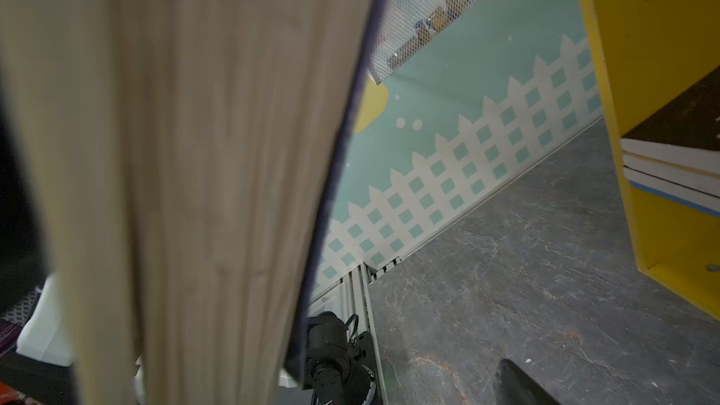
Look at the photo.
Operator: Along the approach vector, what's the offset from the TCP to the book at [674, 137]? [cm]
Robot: Moving straight along its axis, the tool tip reaches the level of the book at [674, 137] after 14.0 cm.
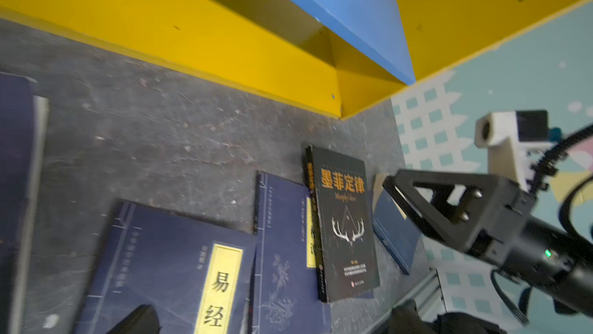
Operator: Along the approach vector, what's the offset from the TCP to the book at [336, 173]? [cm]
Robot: Moving straight along its axis, the tool tip reaches the level of the book at [336, 173] after 29.1 cm.
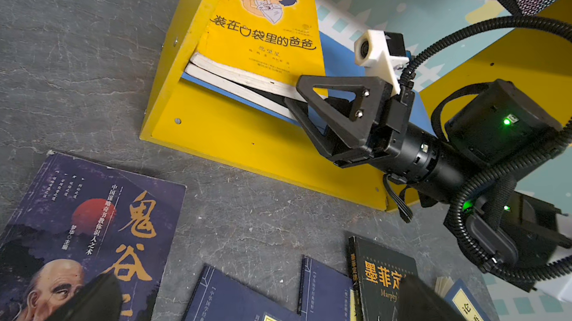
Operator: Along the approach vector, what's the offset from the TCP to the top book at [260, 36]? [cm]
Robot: Moving straight along its axis, the tool tip reaches the level of the top book at [260, 36] after 25.2 cm.
